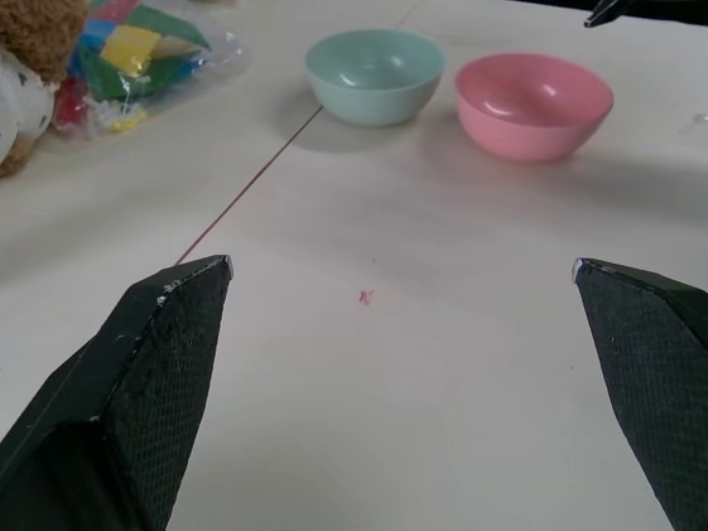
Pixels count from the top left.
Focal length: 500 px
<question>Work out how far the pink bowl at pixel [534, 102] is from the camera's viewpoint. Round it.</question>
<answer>Around 44 centimetres.</answer>
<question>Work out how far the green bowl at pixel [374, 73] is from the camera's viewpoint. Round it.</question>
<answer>Around 47 centimetres.</answer>
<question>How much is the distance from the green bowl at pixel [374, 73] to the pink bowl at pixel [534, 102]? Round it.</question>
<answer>Around 15 centimetres.</answer>
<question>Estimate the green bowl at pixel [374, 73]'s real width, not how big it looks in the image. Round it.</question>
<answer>About 11 centimetres, judging by the image.</answer>
